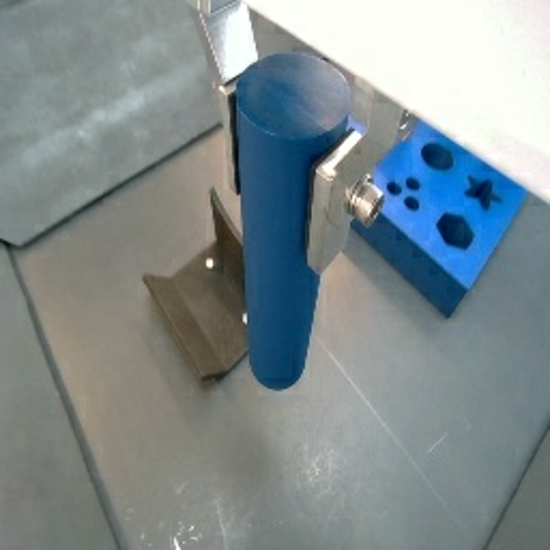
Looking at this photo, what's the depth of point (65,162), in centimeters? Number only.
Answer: 45.7
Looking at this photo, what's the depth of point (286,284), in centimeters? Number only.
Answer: 15.0
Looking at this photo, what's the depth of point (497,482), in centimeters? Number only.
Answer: 32.5
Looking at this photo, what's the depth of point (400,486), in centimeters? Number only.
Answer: 32.3
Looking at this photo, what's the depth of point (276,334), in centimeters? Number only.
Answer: 17.4
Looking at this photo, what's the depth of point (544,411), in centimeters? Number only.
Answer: 35.4
